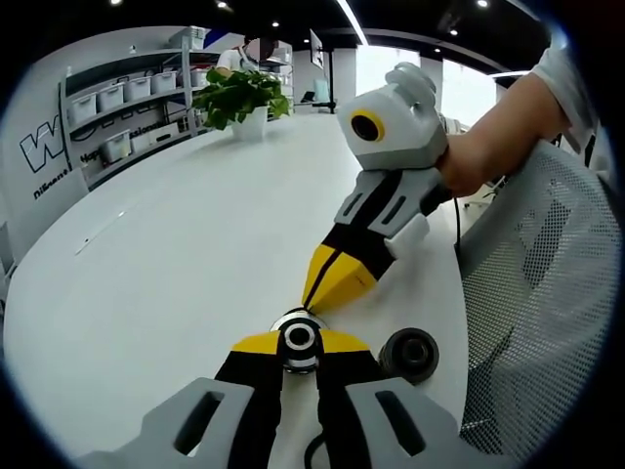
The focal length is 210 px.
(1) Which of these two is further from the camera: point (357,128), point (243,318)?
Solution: point (243,318)
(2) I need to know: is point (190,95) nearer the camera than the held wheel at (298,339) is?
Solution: no
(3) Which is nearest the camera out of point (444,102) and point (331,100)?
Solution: point (331,100)
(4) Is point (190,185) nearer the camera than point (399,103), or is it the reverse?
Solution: point (399,103)
